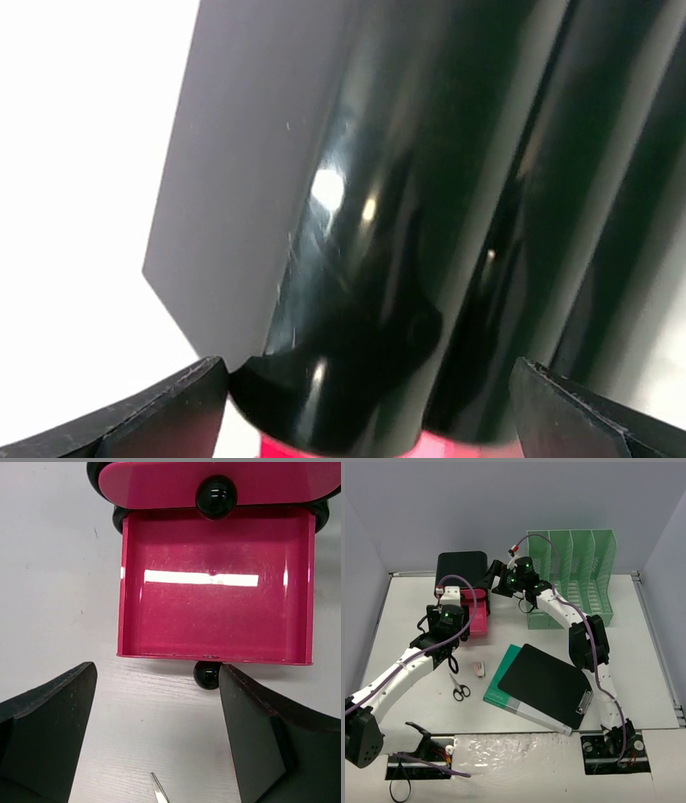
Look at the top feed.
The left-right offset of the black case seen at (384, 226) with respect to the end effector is 4 millimeters to the right.
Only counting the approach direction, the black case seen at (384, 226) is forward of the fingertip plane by 11 millimeters.
